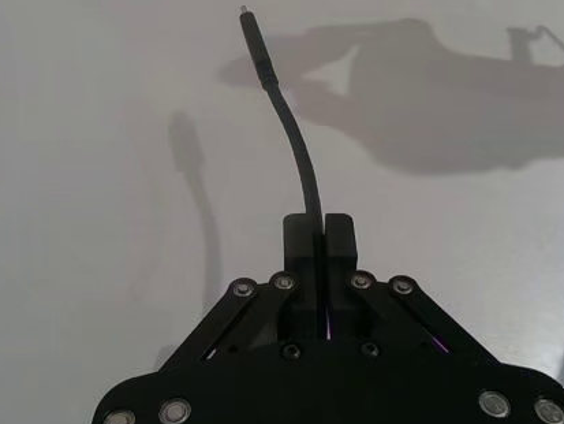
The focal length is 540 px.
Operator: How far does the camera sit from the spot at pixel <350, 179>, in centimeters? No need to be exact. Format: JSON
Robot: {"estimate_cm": 24}
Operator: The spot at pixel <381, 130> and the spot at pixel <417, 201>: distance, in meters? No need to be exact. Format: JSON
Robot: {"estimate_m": 0.04}
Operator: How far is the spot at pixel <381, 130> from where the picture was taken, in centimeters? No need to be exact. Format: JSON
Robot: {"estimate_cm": 26}
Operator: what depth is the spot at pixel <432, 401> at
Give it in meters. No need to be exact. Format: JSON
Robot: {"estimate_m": 0.10}
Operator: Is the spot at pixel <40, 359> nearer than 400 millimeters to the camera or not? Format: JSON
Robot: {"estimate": true}
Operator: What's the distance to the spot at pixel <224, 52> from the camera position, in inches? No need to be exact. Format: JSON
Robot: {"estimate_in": 11}
